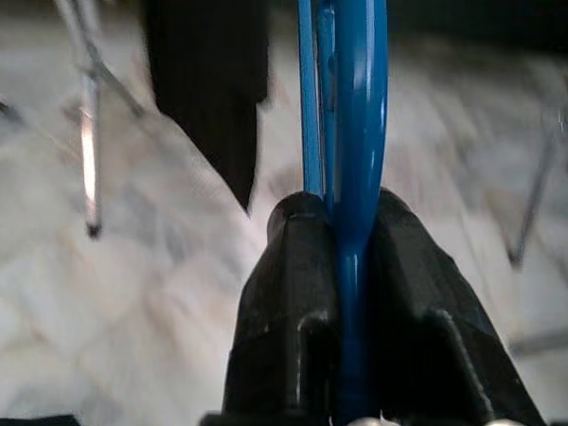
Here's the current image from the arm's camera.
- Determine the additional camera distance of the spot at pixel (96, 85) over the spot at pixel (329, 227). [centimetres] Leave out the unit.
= 74.2
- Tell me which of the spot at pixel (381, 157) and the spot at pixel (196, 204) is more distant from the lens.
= spot at pixel (196, 204)
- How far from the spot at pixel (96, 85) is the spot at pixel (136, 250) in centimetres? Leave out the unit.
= 37.5
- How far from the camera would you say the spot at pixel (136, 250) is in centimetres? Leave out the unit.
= 88.8
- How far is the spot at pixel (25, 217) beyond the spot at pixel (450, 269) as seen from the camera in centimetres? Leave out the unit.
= 82.2
